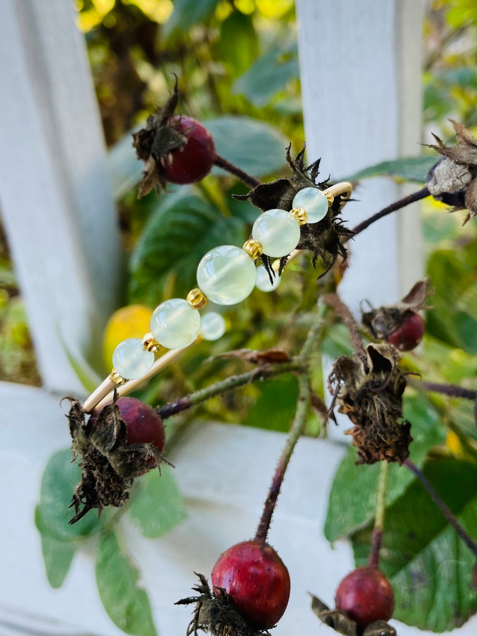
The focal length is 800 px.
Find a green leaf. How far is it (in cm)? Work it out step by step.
Location: (365, 477)
Endpoints: (324, 534), (435, 411)
Span in pixels = sqrt((435 - 324)^2 + (534 - 411)^2) = 166 px
Physical span: about 3.6 cm
Depth = focal length * physical span / span in pixels = 800 * 3.6 / 166 = 17.3 cm
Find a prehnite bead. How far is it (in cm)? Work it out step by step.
Location: (226, 275)
Endpoints: (220, 304), (232, 245)
Span in pixels = sqrt((232 - 220)^2 + (304 - 245)^2) = 60 px
Physical span: about 1.0 cm
Depth = focal length * physical span / span in pixels = 800 * 1.0 / 60 = 13.3 cm
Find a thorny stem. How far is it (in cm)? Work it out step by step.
Location: (295, 425)
Endpoints: (262, 540), (323, 305)
Span in pixels = sqrt((323 - 262)^2 + (540 - 305)^2) = 243 px
Physical span: about 4.5 cm
Depth = focal length * physical span / span in pixels = 800 * 4.5 / 243 = 14.8 cm
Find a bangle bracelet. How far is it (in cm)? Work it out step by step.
Location: (218, 288)
Endpoints: (85, 410), (346, 181)
Span in pixels = sqrt((346 - 85)^2 + (410 - 181)^2) = 347 px
Physical span: about 5.8 cm
Depth = focal length * physical span / span in pixels = 800 * 5.8 / 347 = 13.4 cm
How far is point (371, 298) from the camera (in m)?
0.207
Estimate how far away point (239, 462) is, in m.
0.210
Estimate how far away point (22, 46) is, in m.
0.209
